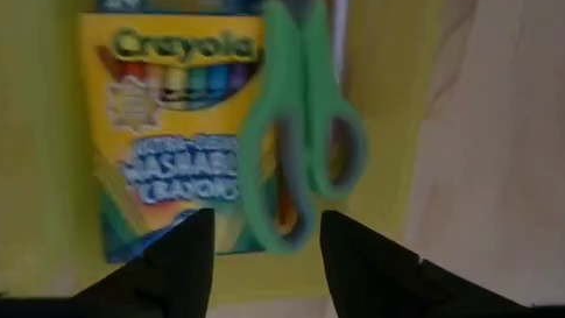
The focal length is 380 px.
Operator: Where should a robot be, right or left of the yellow-green crayon box located at <174, 127>, to pull it away from the side edge of the picture it's nearest?
Robot: right
Operator: Sweeping sideways from the photo's centre, which direction gets you to the edge without ever passing the yellow-green crayon box located at <174, 127>, right or left?
Robot: right
